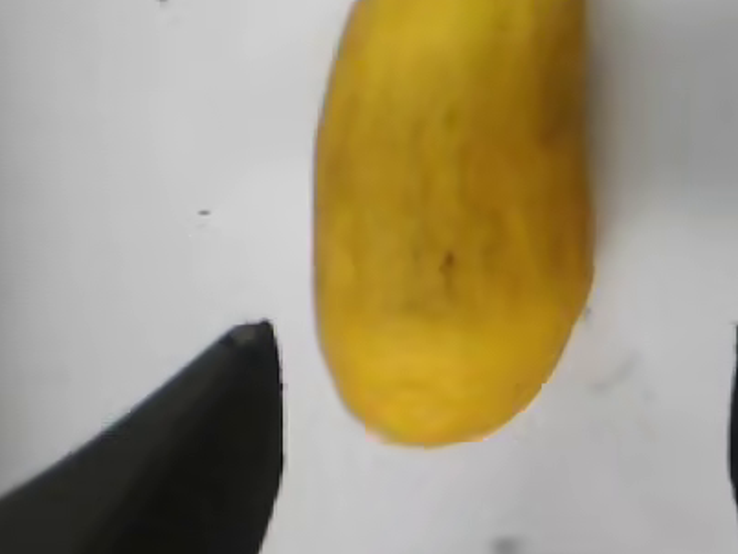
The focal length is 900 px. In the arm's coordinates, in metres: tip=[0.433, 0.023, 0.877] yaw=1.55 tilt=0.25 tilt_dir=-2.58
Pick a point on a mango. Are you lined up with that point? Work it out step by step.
Mango: at (452, 250)
Going straight down, the gripper lands at: (549, 246)
Error right in the picture ≈ -0.020 m
Error up in the picture ≈ 0.001 m
Picture right, in the arm's axes = (cos(yaw), sin(yaw)) = (cos(1.55), sin(1.55)) = (0.021, 1.000)
Picture up, in the arm's axes = (-sin(yaw), cos(yaw)) = (-1.000, 0.021)
Move = error right × picture right + error up × picture up = -0.020 × (0.021, 1.000) + 0.001 × (-1.000, 0.021) = (-0.001, -0.020) m
New position = tip + move = (0.433, 0.023) + (-0.001, -0.020) = (0.432, 0.003) m
Length of the move = √((-0.001)² + (-0.020)²) = 0.02002 m
Lined up (within 0.02 m)? 0.02002 ≥ 0.02, so no
